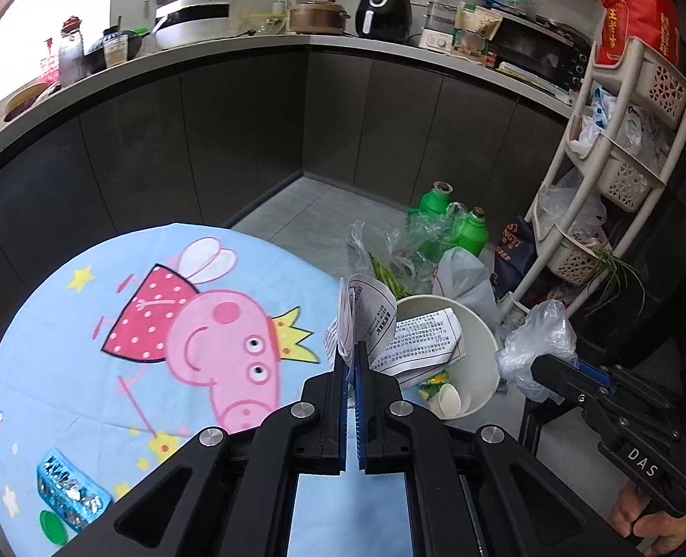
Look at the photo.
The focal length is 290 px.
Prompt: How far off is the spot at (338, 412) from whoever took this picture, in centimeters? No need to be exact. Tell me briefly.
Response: The camera sees the spot at (338, 412) at a depth of 8 cm.

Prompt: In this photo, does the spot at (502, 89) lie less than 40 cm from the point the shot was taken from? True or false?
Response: False

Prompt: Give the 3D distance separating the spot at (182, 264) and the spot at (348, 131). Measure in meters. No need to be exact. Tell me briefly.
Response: The distance from the spot at (182, 264) to the spot at (348, 131) is 1.17 m.

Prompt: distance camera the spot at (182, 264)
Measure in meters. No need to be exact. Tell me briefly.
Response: The depth of the spot at (182, 264) is 0.31 m.

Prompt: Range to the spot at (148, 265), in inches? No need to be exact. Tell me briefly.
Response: Relative to the camera, the spot at (148, 265) sits at a depth of 12 in.

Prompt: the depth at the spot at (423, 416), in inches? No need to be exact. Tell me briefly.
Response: The camera sees the spot at (423, 416) at a depth of 3 in.

